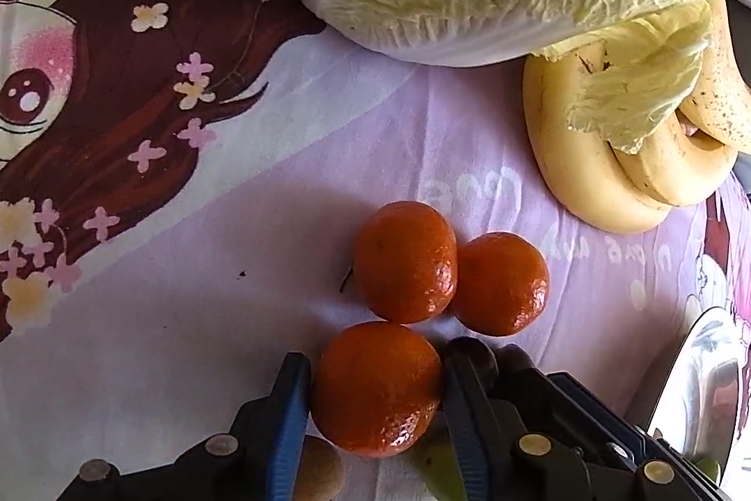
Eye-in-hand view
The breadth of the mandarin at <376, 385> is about 36mm.
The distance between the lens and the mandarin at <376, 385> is 110mm.
